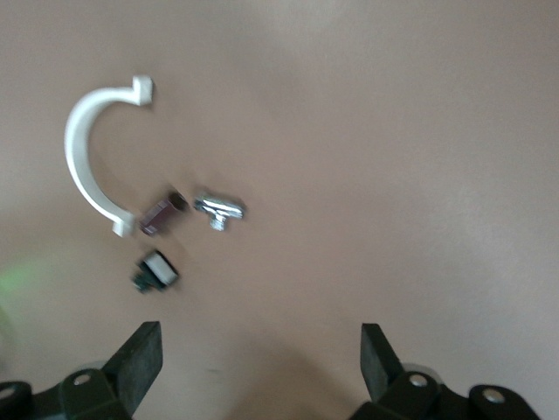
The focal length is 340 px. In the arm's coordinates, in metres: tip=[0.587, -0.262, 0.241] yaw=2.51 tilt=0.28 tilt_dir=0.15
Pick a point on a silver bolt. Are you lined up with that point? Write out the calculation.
Silver bolt: at (220, 210)
Where the gripper would land: (314, 209)
Offset right in the image ~ -0.110 m
Offset up in the image ~ -0.001 m
Image right, in the arm's axes = (cos(yaw), sin(yaw)) = (cos(2.51), sin(2.51)) = (-0.807, 0.590)
Image up, in the arm's axes = (-sin(yaw), cos(yaw)) = (-0.590, -0.807)
Move = offset right * image right + offset up * image up = -0.110 * (-0.807, 0.590) + (-0.001) * (-0.590, -0.807) = (0.089, -0.064) m
New position = tip + move = (0.587, -0.262) + (0.089, -0.064) = (0.676, -0.326) m
Length of the move = sqrt(0.089**2 + (-0.064)**2) = 0.110 m
Lined up (within 0.02 m)? 0.110 >= 0.02, so no
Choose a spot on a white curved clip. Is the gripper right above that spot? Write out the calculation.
White curved clip: at (77, 149)
Where the gripper would land: (314, 209)
Offset right in the image ~ -0.301 m
Offset up in the image ~ 0.071 m
Image right, in the arm's axes = (cos(yaw), sin(yaw)) = (cos(2.51), sin(2.51)) = (-0.807, 0.590)
Image up, in the arm's axes = (-sin(yaw), cos(yaw)) = (-0.590, -0.807)
Move = offset right * image right + offset up * image up = -0.301 * (-0.807, 0.590) + 0.071 * (-0.590, -0.807) = (0.201, -0.235) m
New position = tip + move = (0.587, -0.262) + (0.201, -0.235) = (0.788, -0.497) m
Length of the move = sqrt(0.201**2 + (-0.235)**2) = 0.309 m
Lined up (within 0.02 m)? 0.309 >= 0.02, so no
